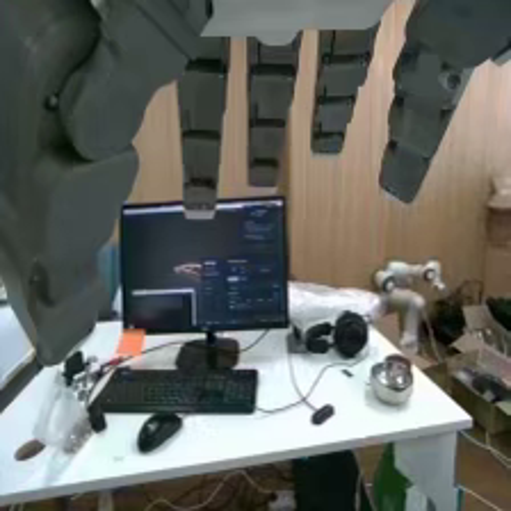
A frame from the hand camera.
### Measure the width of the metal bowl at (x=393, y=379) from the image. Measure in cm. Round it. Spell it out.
Ten centimetres

